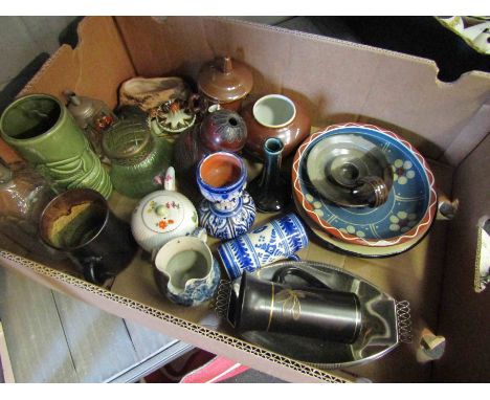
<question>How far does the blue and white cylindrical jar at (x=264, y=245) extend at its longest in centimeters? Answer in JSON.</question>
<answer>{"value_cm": 13.5}</answer>
